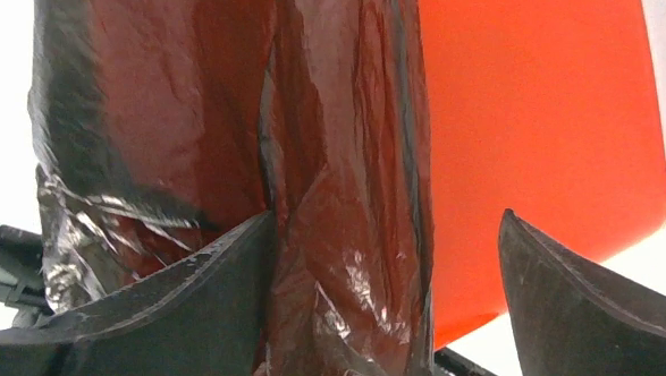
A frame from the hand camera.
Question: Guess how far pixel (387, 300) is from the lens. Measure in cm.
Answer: around 15.6 cm

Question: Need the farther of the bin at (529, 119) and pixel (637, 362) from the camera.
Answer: the bin at (529, 119)

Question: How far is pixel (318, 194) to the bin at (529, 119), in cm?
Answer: around 17.6 cm

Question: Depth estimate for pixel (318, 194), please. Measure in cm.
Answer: around 15.3 cm

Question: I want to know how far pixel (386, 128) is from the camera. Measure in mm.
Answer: around 158 mm

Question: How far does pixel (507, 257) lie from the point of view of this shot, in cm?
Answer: around 13.0 cm

